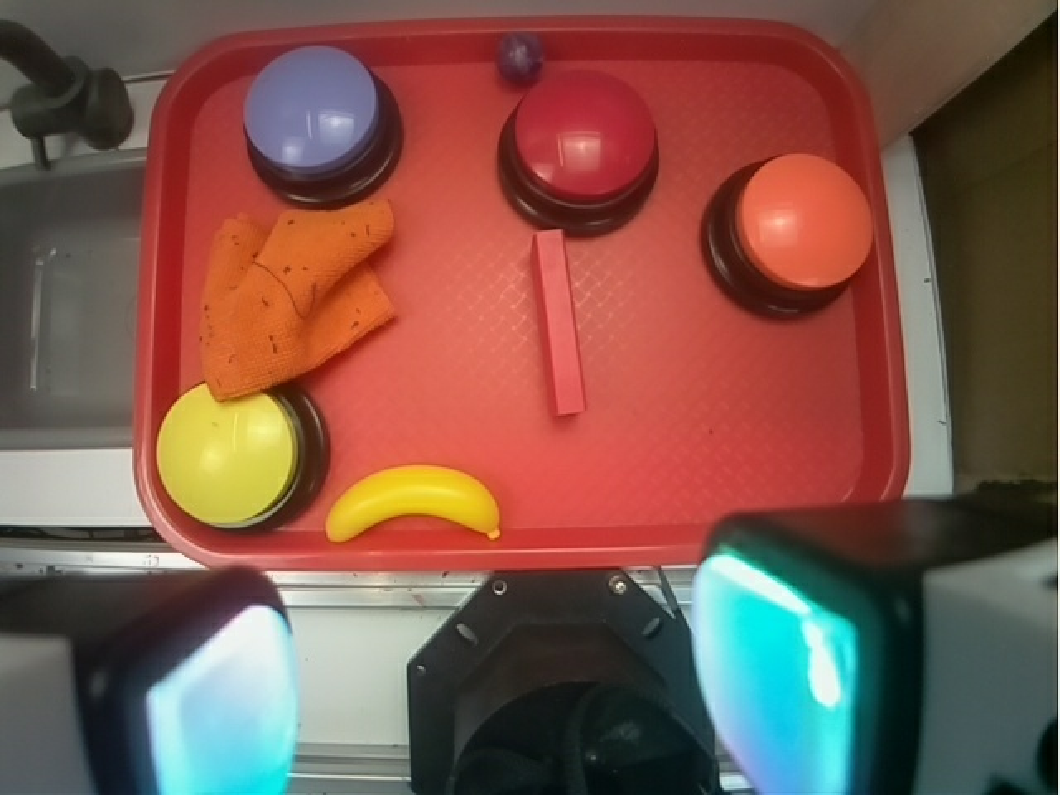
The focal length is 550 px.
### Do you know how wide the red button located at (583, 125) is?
About 76 millimetres.

